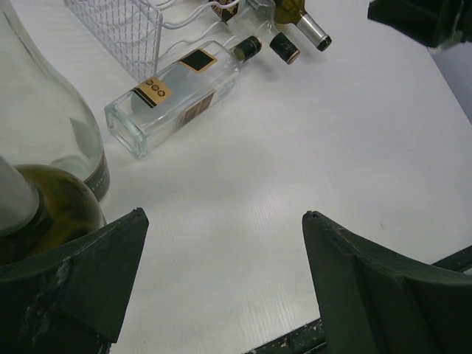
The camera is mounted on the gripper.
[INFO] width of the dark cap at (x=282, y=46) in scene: 3 centimetres
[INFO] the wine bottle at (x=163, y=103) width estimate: 8 centimetres
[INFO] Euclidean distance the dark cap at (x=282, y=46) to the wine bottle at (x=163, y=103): 24 centimetres
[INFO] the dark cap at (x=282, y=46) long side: 5 centimetres
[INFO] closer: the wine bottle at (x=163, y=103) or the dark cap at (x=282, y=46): the wine bottle
